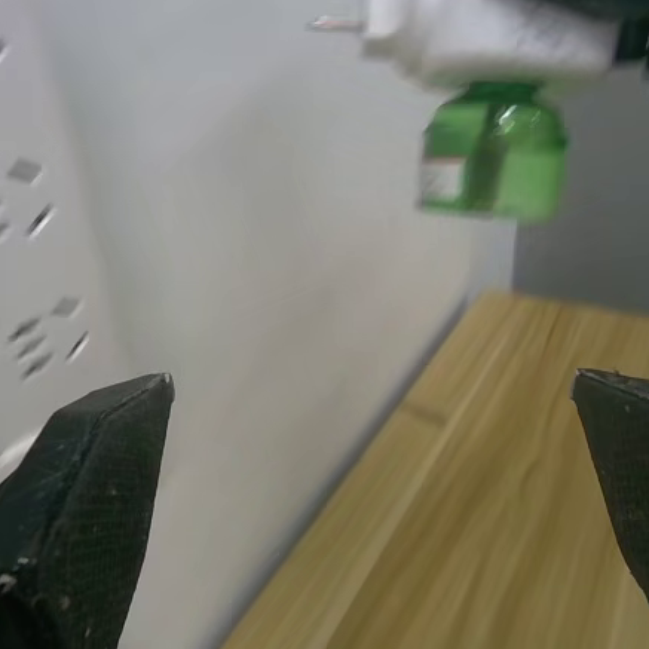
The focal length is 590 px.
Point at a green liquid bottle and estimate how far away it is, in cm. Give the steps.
Pixel: (496, 141)
Opposite edges: (425, 141), (563, 157)
Apparent size = √((563 − 425)² + (157 − 141)²) = 139 px
Physical size ≈ 3.9 cm
Depth = focal length × physical size / apparent size = 590 × 3.9 / 139 = 16.6 cm
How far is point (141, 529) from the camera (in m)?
0.084
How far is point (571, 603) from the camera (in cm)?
33.2
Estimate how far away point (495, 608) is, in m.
0.337
